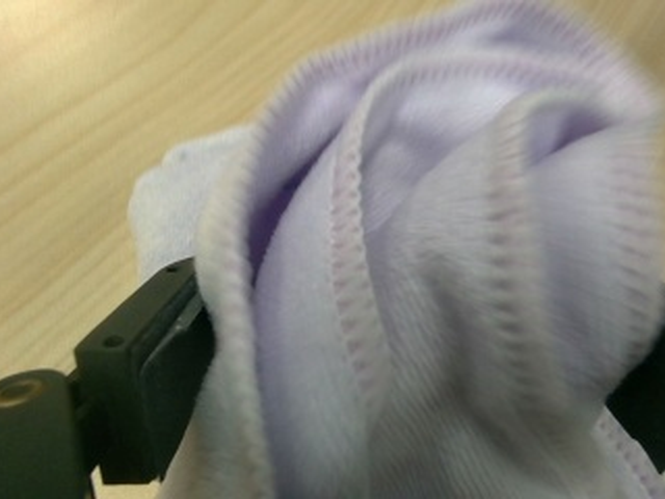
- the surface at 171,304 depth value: 80 millimetres
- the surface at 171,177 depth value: 184 millimetres
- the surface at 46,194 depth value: 178 millimetres
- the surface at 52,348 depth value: 161 millimetres
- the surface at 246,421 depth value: 82 millimetres
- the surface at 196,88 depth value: 203 millimetres
